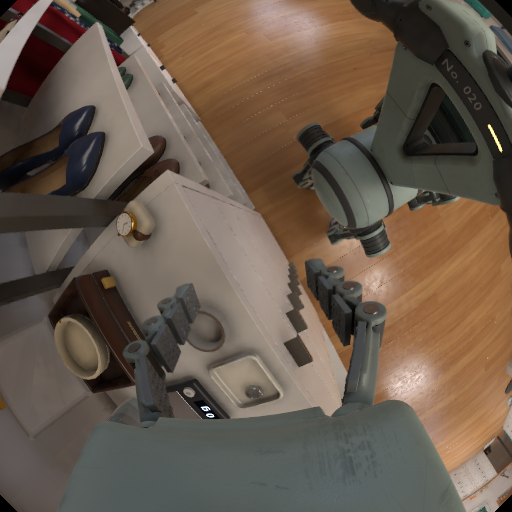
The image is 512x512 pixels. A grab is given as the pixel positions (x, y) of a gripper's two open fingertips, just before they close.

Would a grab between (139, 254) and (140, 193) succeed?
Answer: Yes

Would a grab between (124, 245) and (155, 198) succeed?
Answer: Yes

